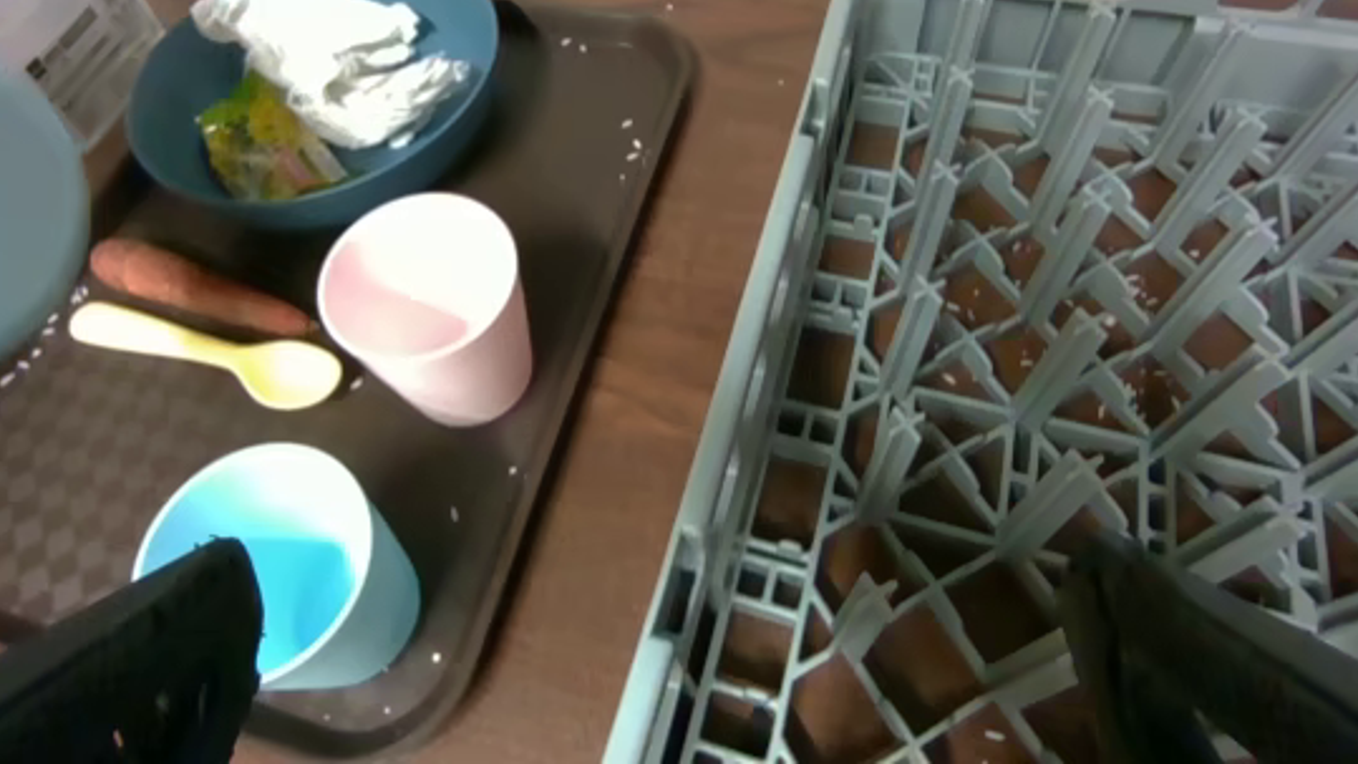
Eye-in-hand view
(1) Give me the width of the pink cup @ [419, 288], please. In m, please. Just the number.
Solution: 0.070
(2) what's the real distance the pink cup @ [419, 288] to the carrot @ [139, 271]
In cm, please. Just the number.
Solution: 16.0
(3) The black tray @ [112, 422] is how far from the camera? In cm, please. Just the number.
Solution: 38.3
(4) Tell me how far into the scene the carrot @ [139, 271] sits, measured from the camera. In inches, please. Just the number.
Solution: 15.7
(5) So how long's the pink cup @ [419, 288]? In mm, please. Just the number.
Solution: 99
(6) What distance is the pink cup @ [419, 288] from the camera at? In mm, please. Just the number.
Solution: 349
